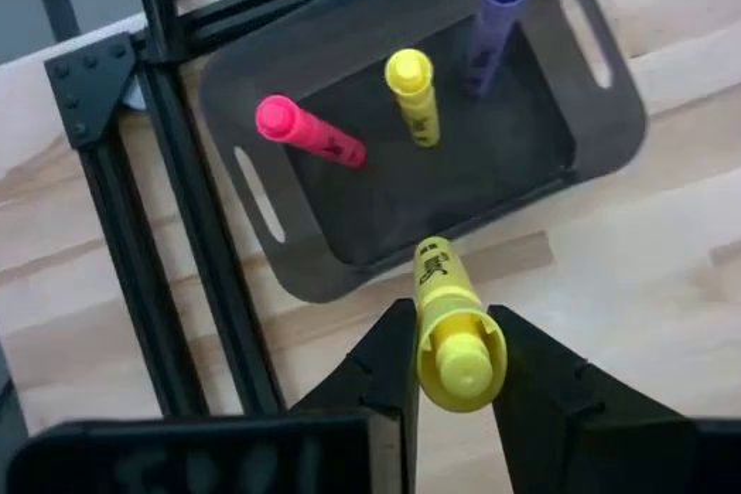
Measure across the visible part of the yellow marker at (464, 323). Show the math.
True span ≈ 1.5 cm
Endpoints: (419, 325), (495, 322)
Apparent span = sqrt((495 - 419)^2 + (325 - 322)^2) = 76 px
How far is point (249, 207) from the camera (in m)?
0.312
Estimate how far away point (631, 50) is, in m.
0.291
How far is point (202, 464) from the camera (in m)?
0.037
